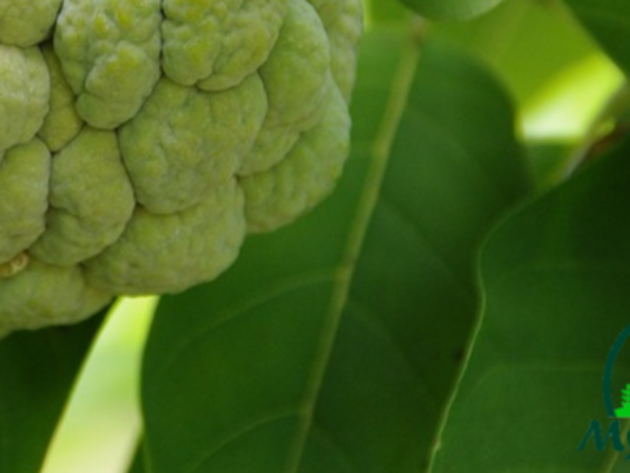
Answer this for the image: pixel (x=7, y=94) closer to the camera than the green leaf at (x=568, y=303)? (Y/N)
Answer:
Y
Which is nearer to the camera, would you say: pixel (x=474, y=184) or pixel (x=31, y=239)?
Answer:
Pixel (x=31, y=239)
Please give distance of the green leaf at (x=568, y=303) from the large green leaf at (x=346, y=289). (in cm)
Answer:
2.9 centimetres
